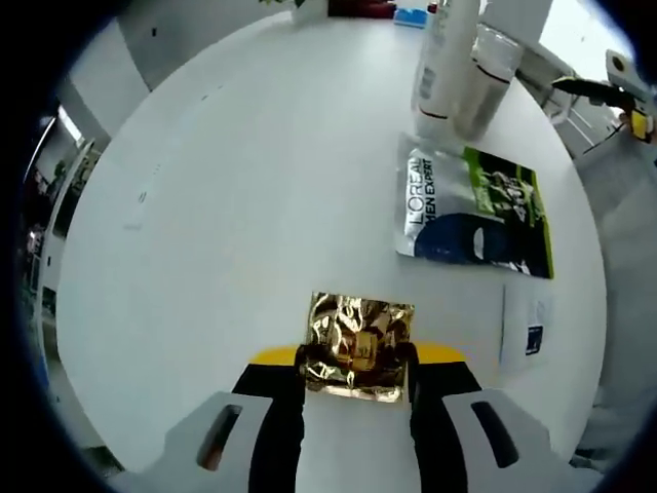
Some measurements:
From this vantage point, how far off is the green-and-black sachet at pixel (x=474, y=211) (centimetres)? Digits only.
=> 14.7
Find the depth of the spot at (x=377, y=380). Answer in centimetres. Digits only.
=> 10.6
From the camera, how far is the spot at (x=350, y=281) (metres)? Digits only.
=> 0.137
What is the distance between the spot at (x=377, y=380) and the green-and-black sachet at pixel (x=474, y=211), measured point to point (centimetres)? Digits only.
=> 13.9
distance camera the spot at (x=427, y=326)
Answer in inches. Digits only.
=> 5.0
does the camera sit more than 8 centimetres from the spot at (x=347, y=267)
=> Yes
